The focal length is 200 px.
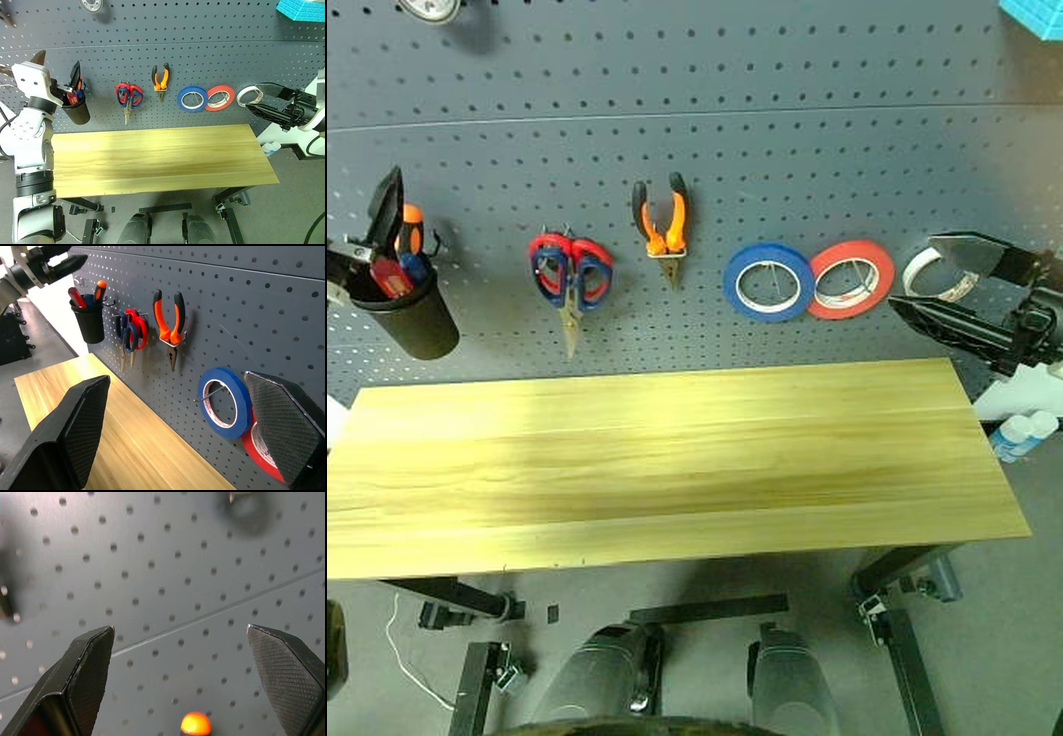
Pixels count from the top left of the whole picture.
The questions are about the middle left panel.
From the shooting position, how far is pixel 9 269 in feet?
1.159

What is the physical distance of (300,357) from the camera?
21.4 centimetres

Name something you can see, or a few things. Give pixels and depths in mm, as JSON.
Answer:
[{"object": "dark blue-handled scissors", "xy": [124, 329], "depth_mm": 420}, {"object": "orange-and-black screwdriver handle", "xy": [100, 288], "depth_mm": 455}]

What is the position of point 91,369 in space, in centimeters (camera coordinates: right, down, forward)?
(-25.2, 0.7, 74.1)

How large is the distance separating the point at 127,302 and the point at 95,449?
42.4 cm

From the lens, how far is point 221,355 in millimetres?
297

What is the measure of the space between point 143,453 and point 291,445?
0.437m

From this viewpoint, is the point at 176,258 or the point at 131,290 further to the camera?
the point at 131,290

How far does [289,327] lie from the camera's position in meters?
0.210

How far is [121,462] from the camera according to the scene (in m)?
0.444

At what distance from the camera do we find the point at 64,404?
7.0 cm

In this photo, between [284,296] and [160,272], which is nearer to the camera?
[284,296]

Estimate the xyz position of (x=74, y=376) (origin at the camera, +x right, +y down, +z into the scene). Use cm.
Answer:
(-30.3, 3.1, 71.3)

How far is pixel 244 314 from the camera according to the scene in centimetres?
24.4

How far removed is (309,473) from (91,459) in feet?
0.251

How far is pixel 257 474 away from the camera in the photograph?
0.335m

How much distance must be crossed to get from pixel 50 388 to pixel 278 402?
719mm

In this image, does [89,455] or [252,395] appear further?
[252,395]
